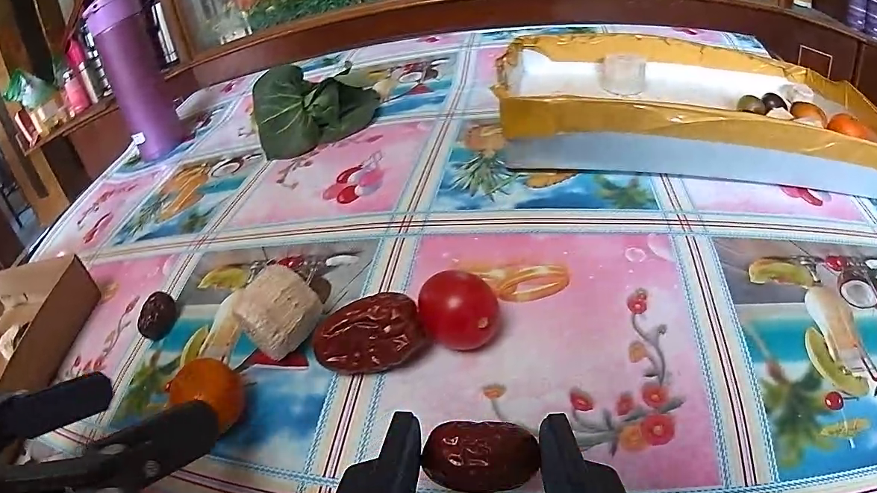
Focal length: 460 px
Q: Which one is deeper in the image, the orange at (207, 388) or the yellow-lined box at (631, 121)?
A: The yellow-lined box
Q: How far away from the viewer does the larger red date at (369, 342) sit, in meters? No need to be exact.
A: 0.17 m
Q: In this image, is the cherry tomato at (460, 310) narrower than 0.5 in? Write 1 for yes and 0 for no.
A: 0
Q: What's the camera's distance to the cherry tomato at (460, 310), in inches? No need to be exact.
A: 6 in
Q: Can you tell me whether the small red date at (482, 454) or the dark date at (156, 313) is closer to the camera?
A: The small red date
